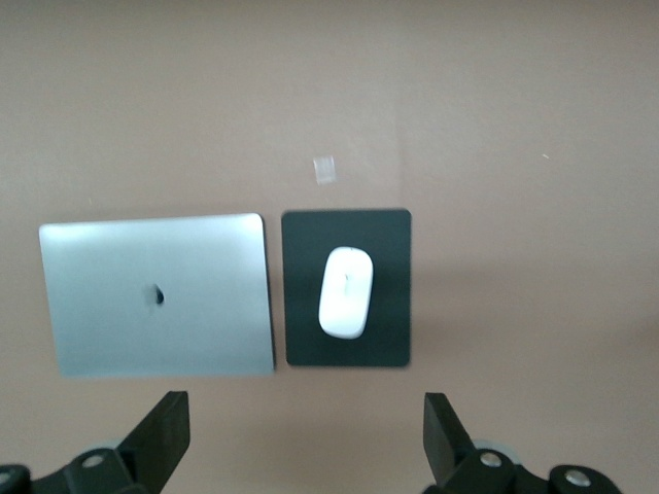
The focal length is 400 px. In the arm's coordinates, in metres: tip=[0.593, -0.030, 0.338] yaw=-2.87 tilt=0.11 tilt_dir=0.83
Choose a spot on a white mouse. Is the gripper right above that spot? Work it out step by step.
White mouse: pixel (348, 268)
Spot straight below the gripper: (350, 260)
Offset right in the image ≈ -0.002 m
Offset up in the image ≈ -0.009 m
Image right, in the arm's axes = (cos(yaw), sin(yaw)) = (cos(-2.87), sin(-2.87)) = (-0.963, -0.268)
Image up, in the arm's axes = (-sin(yaw), cos(yaw)) = (0.268, -0.963)
Move = offset right × image right + offset up × image up = -0.002 × (-0.963, -0.268) + (-0.009) × (0.268, -0.963) = (0.000, 0.009) m
Target = tip + move = (0.593, -0.030) + (0.000, 0.009) = (0.593, -0.021) m
Length of the move = √(0.000² + 0.009²) = 0.009 m
Lined up (within 0.02 m)? 0.009 < 0.02, so yes
